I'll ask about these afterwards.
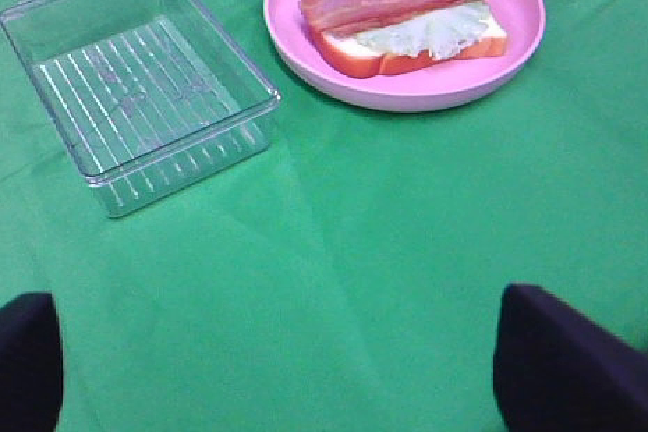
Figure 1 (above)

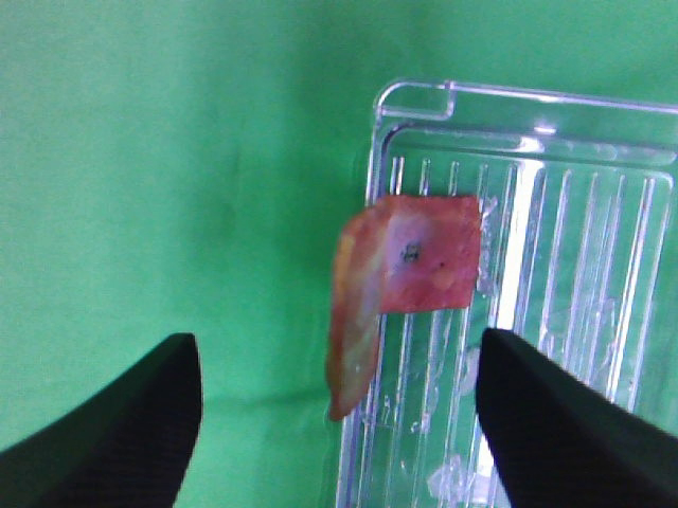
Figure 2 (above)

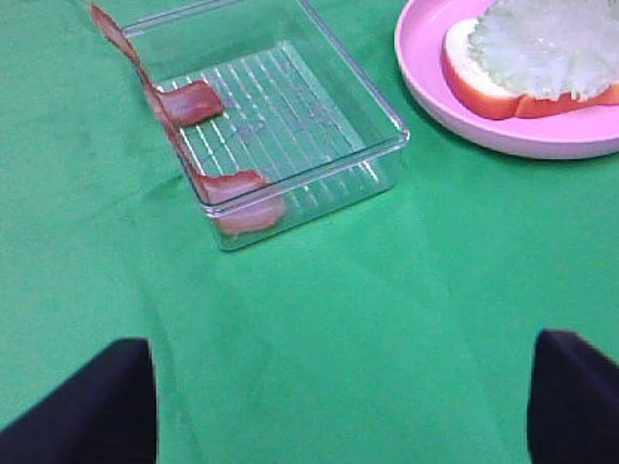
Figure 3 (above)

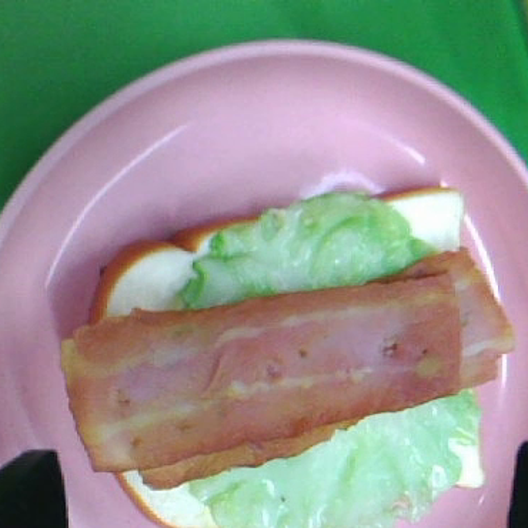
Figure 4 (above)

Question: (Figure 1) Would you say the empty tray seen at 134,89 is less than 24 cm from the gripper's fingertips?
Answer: No

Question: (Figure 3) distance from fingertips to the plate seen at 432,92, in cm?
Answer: ~42.0 cm

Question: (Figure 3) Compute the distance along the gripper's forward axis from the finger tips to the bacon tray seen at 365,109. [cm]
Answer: ~36.8 cm

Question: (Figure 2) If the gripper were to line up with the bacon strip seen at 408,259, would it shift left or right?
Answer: Right

